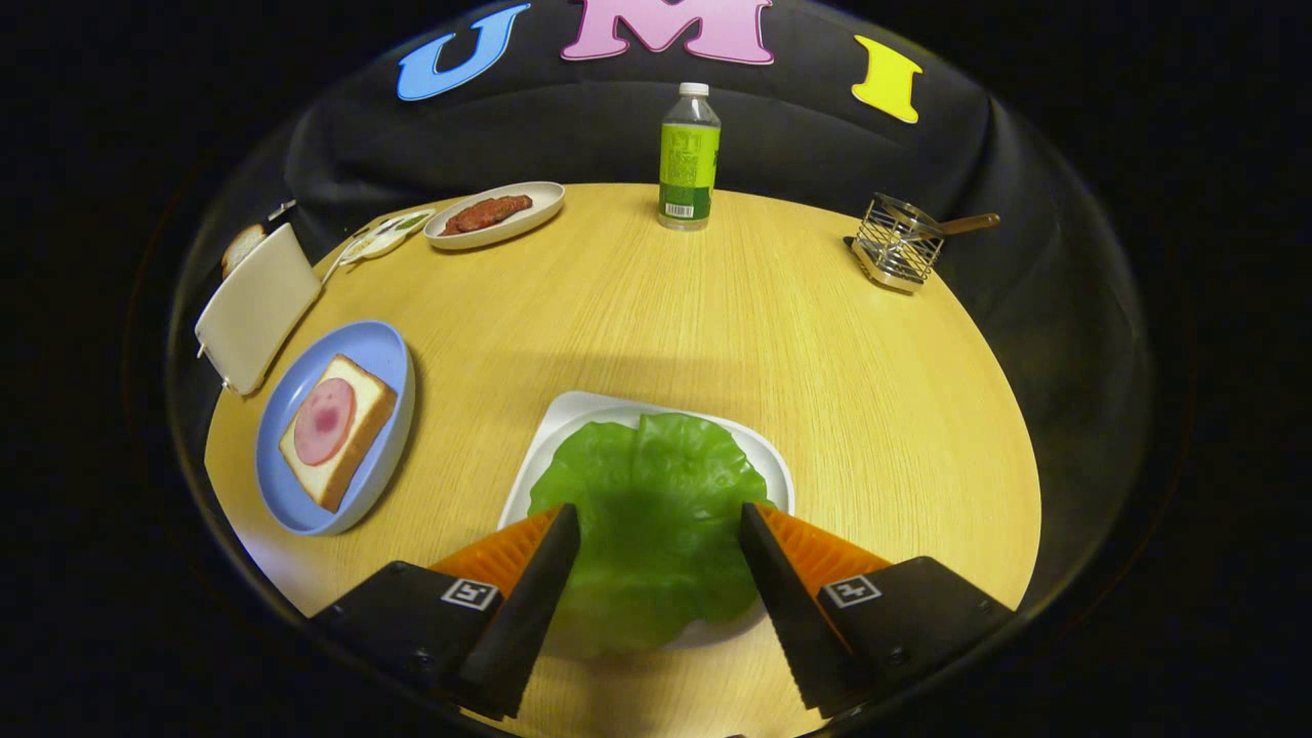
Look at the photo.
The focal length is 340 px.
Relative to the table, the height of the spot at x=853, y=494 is 0.0 inches.
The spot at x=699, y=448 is 0.7 inches above the table.
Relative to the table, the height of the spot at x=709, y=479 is 0.6 inches.
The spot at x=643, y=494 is 0.6 inches above the table.
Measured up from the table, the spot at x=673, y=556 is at 0.6 inches.
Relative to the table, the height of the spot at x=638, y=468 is 0.7 inches.
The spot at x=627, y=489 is 0.6 inches above the table.
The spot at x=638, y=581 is 0.6 inches above the table.
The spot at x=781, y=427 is 0.0 inches above the table.
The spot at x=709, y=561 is 0.6 inches above the table.
